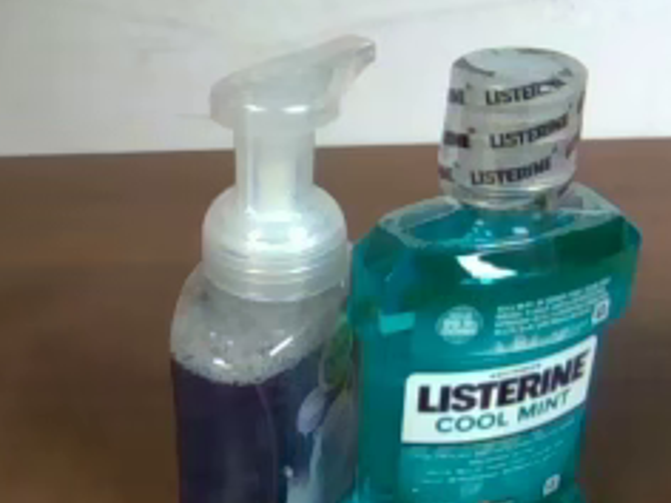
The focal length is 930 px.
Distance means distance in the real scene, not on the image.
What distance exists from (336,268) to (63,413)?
0.173m

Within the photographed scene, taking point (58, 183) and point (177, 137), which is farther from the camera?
point (177, 137)

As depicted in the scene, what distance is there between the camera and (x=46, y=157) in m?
0.620

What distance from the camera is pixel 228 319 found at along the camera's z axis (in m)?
0.267

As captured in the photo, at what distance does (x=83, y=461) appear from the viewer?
0.358 m

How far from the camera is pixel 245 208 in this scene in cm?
26.1

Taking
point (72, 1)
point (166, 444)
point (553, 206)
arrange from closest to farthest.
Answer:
1. point (553, 206)
2. point (166, 444)
3. point (72, 1)

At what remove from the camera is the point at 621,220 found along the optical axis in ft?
0.877

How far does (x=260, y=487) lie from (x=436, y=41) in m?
0.394

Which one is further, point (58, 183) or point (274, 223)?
point (58, 183)

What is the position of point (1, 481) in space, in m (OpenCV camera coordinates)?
(-0.131, 0.091, 0.344)

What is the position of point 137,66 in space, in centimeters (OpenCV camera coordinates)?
(-13.0, -12.2, 59.9)

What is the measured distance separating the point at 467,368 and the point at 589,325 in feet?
0.115

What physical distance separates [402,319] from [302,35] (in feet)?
1.254

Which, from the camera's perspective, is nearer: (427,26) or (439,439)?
(439,439)

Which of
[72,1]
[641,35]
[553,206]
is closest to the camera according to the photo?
[553,206]

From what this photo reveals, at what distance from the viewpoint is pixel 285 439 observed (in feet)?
0.914

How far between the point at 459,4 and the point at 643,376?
0.272 meters

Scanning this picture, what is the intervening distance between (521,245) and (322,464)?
3.82 inches

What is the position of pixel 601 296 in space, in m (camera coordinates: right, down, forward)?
(0.067, 0.012, 0.265)

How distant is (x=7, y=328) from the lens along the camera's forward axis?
17.20 inches

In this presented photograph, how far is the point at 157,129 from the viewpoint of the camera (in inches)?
24.51

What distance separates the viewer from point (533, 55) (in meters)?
0.249
